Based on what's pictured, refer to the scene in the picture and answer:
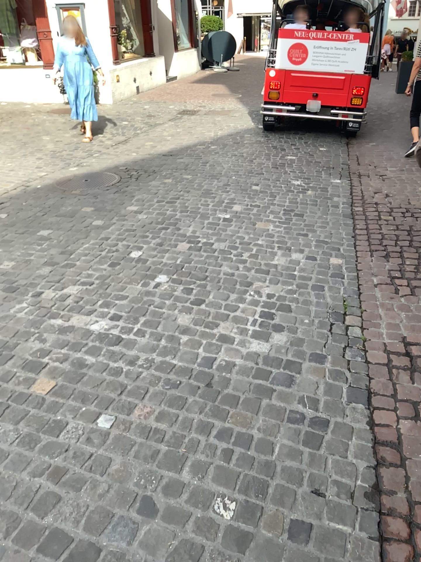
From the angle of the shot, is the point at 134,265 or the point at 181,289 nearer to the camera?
the point at 181,289

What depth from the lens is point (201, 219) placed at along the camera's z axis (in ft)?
13.3

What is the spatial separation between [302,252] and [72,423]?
215cm

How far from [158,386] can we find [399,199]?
3.31m

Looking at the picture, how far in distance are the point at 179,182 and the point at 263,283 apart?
2.20 meters

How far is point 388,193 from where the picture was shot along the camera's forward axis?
466 centimetres

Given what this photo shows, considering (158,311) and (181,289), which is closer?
(158,311)

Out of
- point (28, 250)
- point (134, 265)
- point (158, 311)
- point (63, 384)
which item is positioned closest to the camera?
point (63, 384)

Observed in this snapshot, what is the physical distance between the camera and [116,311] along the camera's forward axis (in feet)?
9.00

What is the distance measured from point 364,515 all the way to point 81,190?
4041 mm

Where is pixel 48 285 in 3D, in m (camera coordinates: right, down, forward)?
(-1.04, 0.07, 3.04)

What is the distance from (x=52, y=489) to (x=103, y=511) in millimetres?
217

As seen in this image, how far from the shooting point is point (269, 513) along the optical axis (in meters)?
1.62

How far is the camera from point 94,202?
14.7ft

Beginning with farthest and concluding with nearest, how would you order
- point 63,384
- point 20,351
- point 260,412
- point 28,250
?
point 28,250 > point 20,351 > point 63,384 > point 260,412

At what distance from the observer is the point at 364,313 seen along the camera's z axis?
278 cm

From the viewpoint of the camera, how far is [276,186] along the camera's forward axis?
15.8 ft

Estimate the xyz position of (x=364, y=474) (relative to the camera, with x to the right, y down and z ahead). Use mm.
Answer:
(584, 752, 1776)

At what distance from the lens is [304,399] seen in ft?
6.97

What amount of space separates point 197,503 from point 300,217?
115 inches

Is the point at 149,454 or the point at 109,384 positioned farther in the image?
the point at 109,384

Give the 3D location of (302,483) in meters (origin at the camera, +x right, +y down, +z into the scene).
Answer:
(0.34, 0.77, 1.73)

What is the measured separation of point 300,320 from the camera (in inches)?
107
